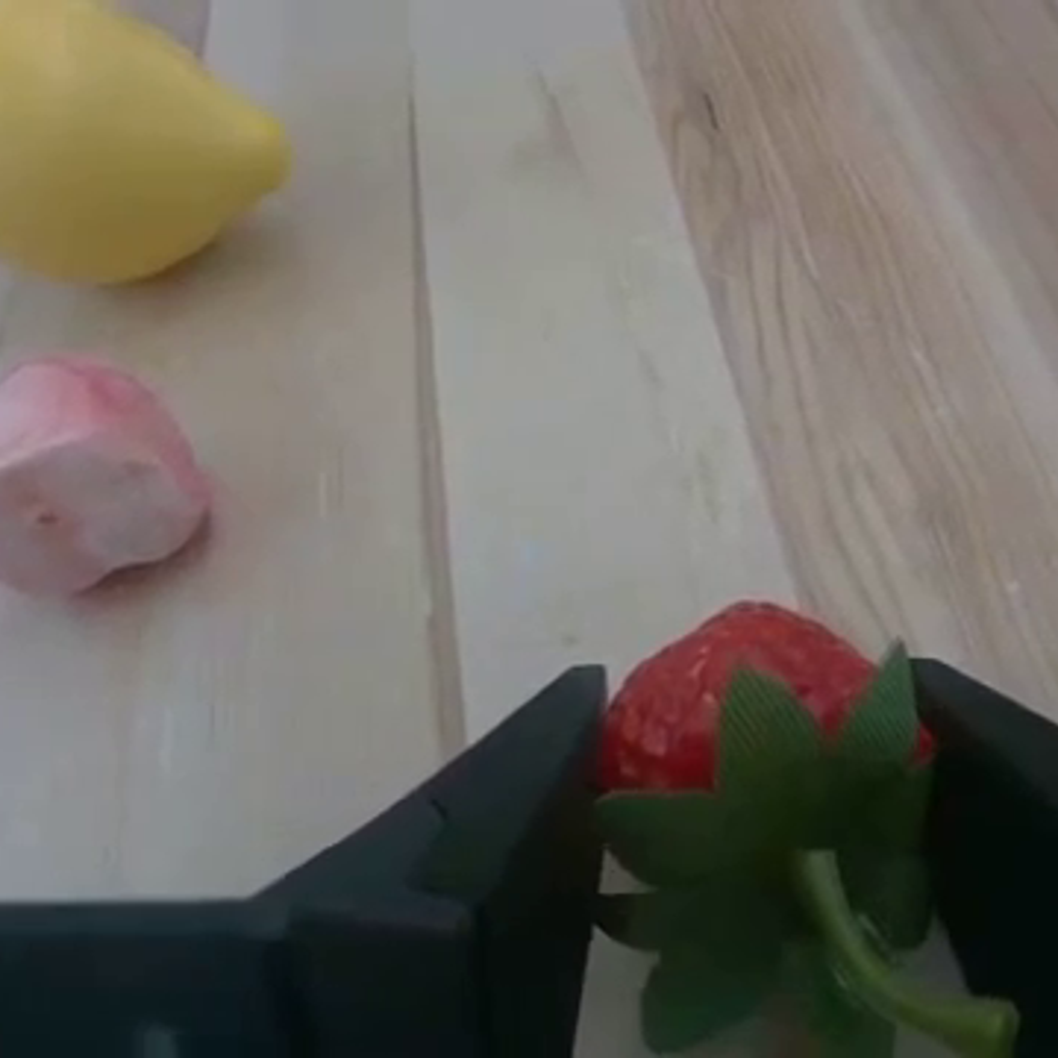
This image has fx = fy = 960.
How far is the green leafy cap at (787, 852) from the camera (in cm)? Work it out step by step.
Physical size ≈ 2.8 cm
Endpoints: (612, 852), (918, 852)
Size in pixels = 918 − 612 = 306 px
Distance = focal length × physical size / size in pixels = 960 × 2.8 / 306 = 8.8 cm
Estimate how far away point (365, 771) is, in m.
0.115
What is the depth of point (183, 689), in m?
0.124
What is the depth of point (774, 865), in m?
0.084
